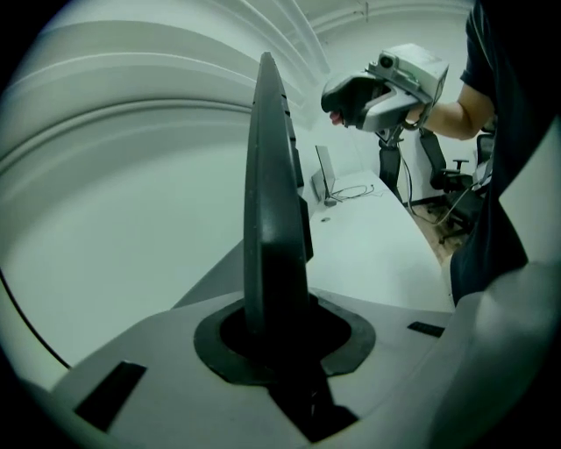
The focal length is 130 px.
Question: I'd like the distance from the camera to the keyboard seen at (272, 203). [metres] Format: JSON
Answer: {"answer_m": 0.076}

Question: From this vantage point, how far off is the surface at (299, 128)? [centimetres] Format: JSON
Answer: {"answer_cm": 122.2}

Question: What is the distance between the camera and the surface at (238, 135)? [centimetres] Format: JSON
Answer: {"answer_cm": 79.2}

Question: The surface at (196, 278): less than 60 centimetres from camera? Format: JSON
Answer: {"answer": true}

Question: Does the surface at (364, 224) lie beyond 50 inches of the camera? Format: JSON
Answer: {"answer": false}

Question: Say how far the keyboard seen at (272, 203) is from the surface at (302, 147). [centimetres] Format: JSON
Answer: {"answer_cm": 137.1}

